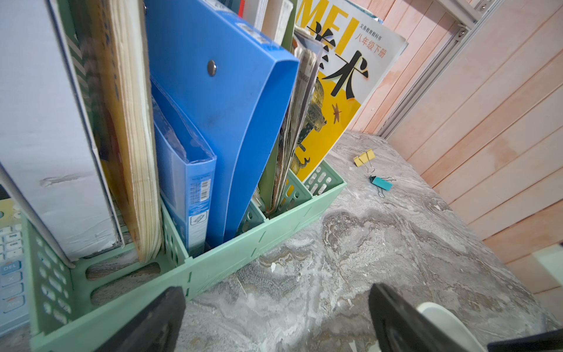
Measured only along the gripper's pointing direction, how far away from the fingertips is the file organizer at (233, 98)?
Approx. 54 millimeters.

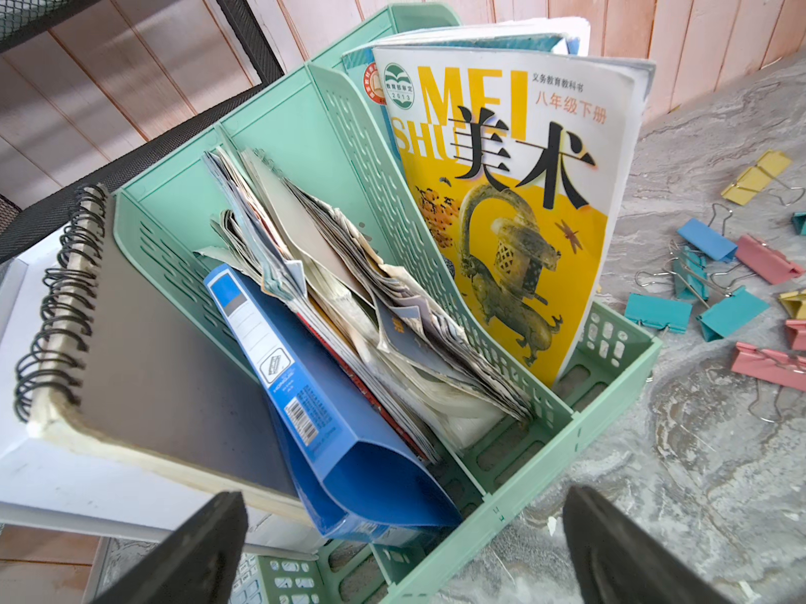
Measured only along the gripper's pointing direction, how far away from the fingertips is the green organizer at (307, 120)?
Approx. 246 millimeters.

